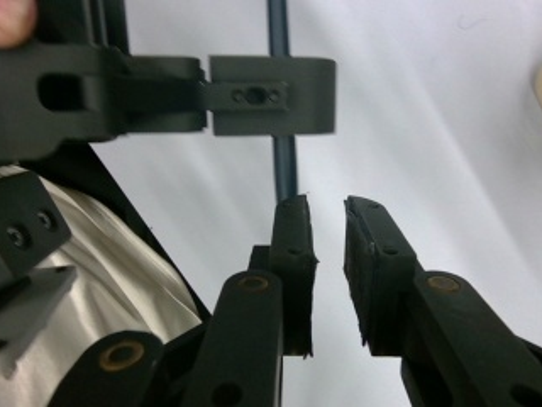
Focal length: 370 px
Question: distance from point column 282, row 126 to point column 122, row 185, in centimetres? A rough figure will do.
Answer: Approximately 20 cm.

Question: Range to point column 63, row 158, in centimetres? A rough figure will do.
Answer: Point column 63, row 158 sits about 33 cm away.

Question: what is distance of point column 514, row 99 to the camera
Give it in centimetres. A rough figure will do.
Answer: Looks like 21 cm.

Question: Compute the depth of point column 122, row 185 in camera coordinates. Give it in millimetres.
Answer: 268 mm.

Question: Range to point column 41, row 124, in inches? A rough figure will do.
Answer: Depth: 3 in.

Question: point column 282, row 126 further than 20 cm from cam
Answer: no

